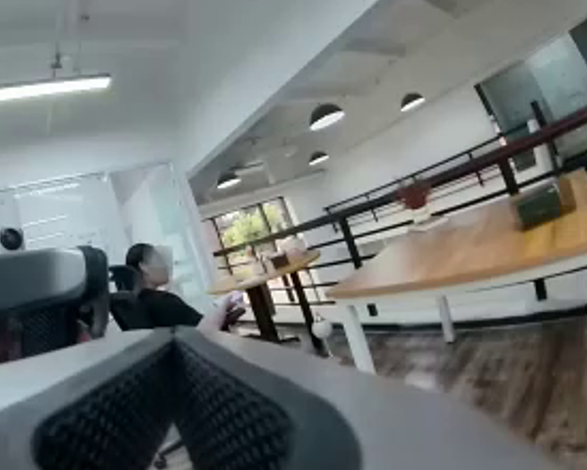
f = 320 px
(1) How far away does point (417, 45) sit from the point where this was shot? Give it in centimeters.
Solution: It's about 724.0 cm away.
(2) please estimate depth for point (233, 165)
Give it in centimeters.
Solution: The depth is 769.6 cm.
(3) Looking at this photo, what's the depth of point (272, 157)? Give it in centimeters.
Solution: Estimated at 831.4 cm.
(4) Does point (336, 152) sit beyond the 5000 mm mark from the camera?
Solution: yes
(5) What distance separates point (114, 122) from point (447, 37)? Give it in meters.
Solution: Best guess: 7.468 m.
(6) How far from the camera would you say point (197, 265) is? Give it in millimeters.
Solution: Point (197, 265) sits about 4656 mm away.
